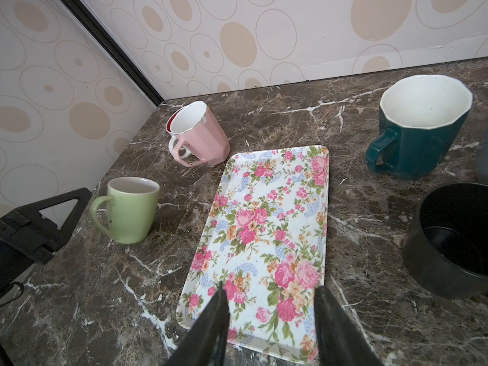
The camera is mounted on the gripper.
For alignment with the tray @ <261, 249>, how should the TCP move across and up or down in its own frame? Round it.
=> Left by 2 cm / down by 14 cm
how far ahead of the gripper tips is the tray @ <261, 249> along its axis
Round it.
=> 18 cm
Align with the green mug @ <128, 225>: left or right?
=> Left
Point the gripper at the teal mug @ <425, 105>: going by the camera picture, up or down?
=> Up
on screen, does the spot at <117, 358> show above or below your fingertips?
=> Below
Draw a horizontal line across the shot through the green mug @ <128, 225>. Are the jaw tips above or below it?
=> Below
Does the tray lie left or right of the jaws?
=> Left
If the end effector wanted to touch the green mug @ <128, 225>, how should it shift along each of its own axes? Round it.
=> Left by 26 cm / down by 15 cm / forward by 24 cm
